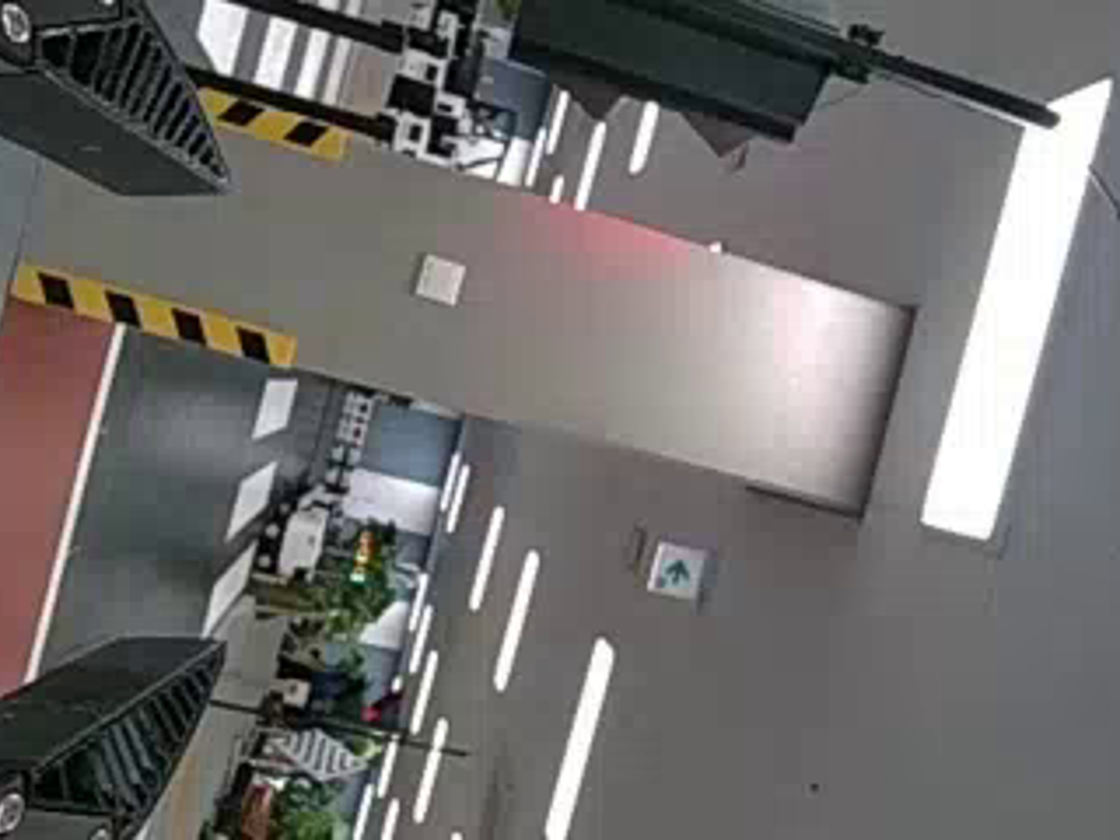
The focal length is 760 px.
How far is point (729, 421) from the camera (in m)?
2.320
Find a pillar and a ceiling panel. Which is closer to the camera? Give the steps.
Pillar: pixel (467, 306), depth ≈ 220.9 cm
Ceiling panel: pixel (1016, 330), depth ≈ 198.1 cm
Compare the depths: 198.1 < 220.9
Closer to the camera: ceiling panel
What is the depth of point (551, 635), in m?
5.032
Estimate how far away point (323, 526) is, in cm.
658.6
